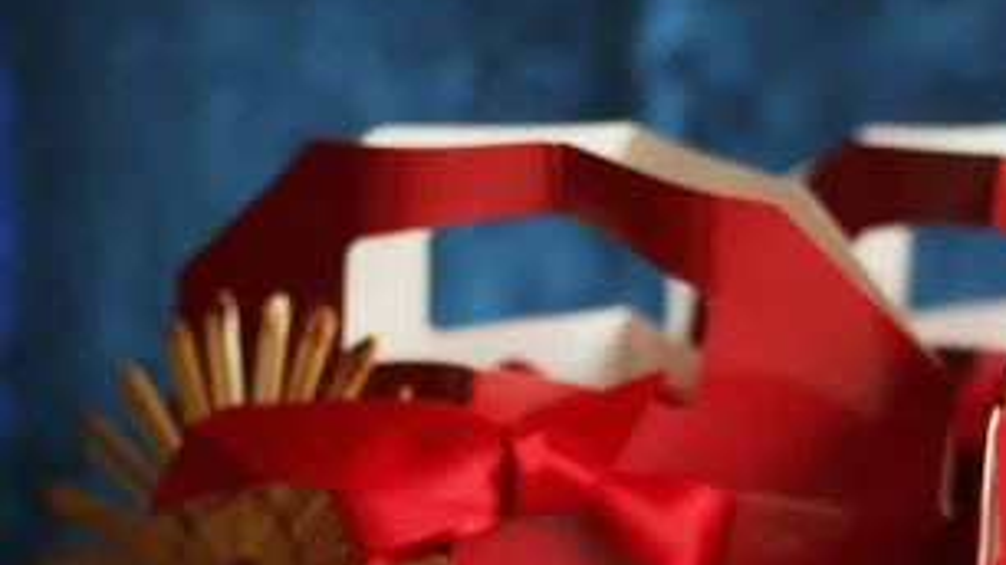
<question>What distance separates the red satin ribbon at pixel (x=465, y=471) from the point at (x=458, y=507)?</question>
<answer>0.7 cm.</answer>
<question>What's the 3D distance the point at (x=113, y=192) to the red gift bag with handle at pixel (x=974, y=356)?
[A] 18.4 cm
[B] 6.5 cm
[C] 11.0 cm</question>
<answer>A</answer>
<question>From the camera, how far is the point at (x=471, y=172)?
[A] 80.8 cm
[B] 45.7 cm</question>
<answer>A</answer>
<question>What's the camera's distance to the red satin ribbon at pixel (x=465, y=471)?
[A] 52.1 cm
[B] 76.1 cm</question>
<answer>B</answer>
<question>depth of the red gift bag with handle at pixel (x=974, y=356)
[A] 88.8 cm
[B] 19.2 cm
[C] 41.4 cm</question>
<answer>A</answer>
